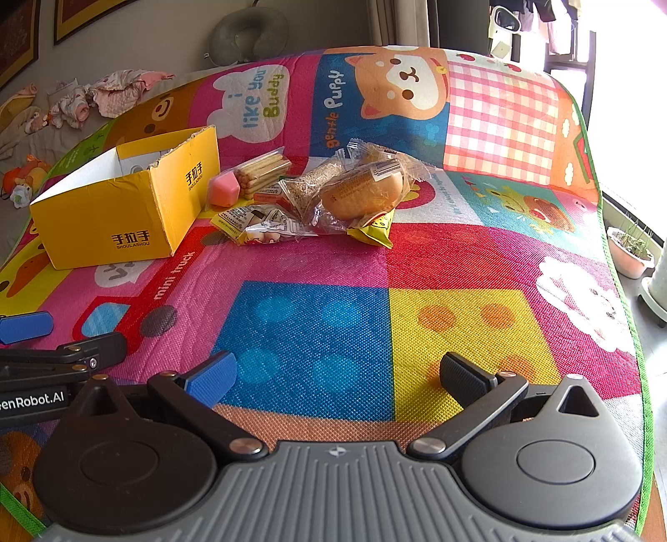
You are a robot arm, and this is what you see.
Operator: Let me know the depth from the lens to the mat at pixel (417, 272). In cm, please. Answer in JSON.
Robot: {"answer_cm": 20.9}
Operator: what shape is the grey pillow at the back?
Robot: a curved u shape
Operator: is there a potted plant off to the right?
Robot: yes, there's a small plant in a pot on the right.
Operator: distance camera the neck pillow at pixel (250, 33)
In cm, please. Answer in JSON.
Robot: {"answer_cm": 90.5}
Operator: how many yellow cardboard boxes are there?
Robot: just one
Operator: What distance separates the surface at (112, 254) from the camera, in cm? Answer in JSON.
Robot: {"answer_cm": 21.9}
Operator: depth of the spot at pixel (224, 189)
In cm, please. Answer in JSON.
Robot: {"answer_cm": 28.3}
